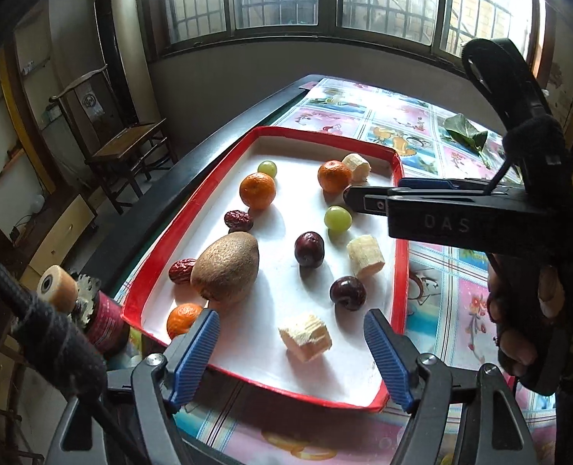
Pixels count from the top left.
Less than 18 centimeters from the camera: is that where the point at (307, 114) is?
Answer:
No.
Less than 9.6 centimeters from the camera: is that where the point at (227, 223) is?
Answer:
No.
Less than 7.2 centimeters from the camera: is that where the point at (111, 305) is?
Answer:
No.
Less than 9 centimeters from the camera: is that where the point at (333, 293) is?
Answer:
No.
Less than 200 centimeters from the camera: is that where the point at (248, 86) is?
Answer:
Yes.
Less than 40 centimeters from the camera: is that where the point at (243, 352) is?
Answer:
Yes.
